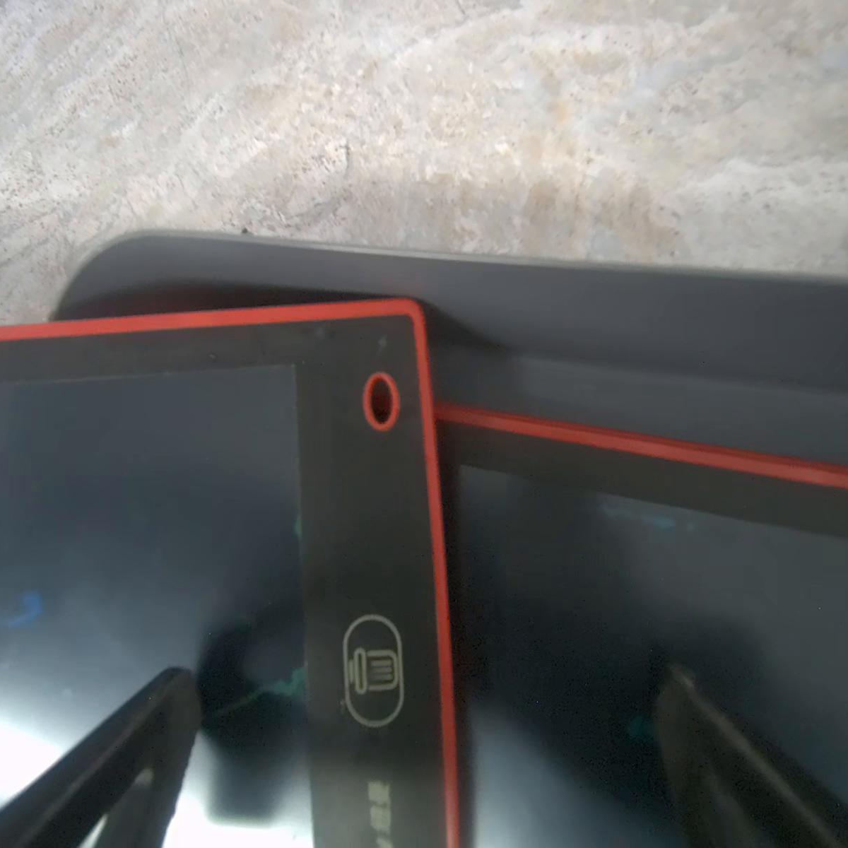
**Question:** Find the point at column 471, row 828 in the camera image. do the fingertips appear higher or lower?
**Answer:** higher

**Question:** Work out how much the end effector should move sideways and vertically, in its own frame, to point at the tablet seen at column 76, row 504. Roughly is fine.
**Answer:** left 8 cm, up 3 cm

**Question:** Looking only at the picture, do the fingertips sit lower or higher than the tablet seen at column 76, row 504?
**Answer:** lower

